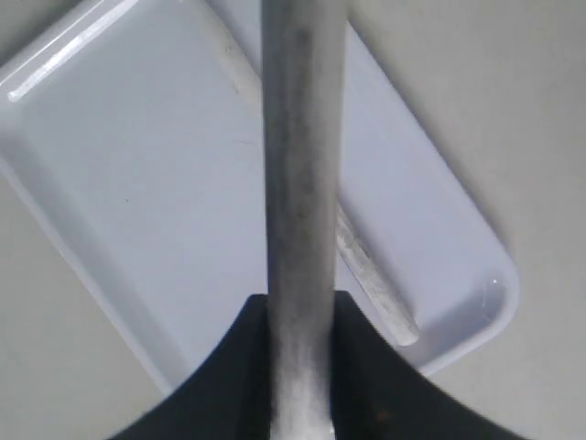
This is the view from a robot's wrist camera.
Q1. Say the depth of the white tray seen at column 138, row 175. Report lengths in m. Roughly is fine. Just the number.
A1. 0.25

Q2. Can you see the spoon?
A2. no

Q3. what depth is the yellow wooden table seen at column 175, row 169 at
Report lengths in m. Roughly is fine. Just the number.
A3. not in this picture

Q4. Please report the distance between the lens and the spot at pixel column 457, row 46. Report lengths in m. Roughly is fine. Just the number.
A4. 0.23

